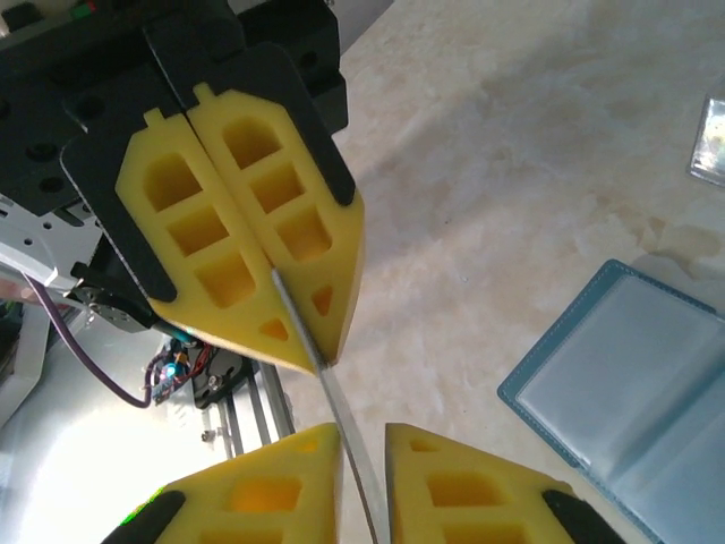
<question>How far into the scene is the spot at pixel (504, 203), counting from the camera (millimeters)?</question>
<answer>330 millimeters</answer>
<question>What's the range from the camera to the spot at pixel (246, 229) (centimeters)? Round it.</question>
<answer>9 centimeters</answer>
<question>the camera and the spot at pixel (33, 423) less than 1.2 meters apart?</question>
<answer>yes</answer>
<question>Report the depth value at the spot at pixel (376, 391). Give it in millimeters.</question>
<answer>319 millimeters</answer>
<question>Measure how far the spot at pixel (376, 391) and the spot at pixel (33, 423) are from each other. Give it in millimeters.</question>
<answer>625 millimeters</answer>
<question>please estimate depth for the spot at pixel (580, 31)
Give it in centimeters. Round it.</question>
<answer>37 centimeters</answer>
